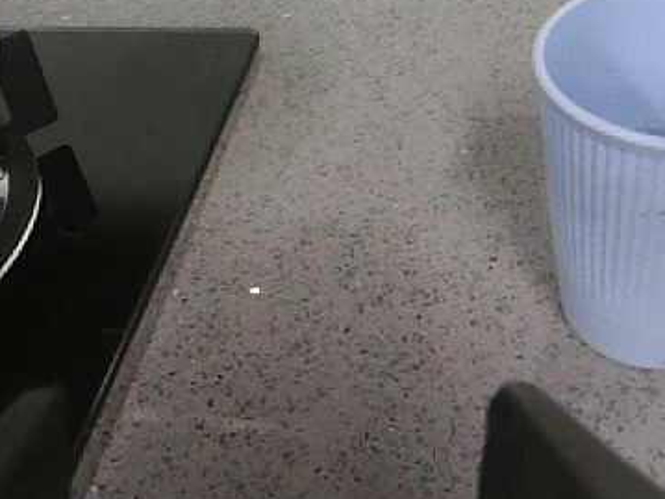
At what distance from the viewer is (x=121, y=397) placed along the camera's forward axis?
0.323 metres

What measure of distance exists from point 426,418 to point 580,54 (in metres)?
0.126

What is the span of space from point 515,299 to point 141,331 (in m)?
0.140

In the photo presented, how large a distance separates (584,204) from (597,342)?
68 millimetres

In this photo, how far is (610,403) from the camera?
301 mm

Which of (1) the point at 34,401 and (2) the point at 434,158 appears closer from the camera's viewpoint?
(1) the point at 34,401

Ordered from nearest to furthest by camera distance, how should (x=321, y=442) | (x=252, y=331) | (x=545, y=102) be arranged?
(x=545, y=102), (x=321, y=442), (x=252, y=331)

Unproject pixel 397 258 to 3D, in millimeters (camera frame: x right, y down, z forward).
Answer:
(25, 4, 354)

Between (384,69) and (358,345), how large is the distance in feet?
0.553

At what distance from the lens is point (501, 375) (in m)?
0.312

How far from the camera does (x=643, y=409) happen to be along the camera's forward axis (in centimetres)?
29.8

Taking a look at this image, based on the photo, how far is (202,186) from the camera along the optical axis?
0.397 meters

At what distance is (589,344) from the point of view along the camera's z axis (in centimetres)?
31.4

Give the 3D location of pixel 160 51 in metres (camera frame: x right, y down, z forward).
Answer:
(-0.089, -0.103, 0.462)

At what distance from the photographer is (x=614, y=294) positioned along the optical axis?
0.281 m

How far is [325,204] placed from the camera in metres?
0.381

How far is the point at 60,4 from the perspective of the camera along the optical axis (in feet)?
1.703

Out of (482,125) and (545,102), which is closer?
(545,102)

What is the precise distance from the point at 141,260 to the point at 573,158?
0.181m

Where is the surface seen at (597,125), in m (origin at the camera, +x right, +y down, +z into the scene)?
(0.067, -0.032, 0.234)

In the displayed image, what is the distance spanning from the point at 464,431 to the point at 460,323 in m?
0.044

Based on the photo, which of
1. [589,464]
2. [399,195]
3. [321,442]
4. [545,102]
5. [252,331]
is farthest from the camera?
[399,195]
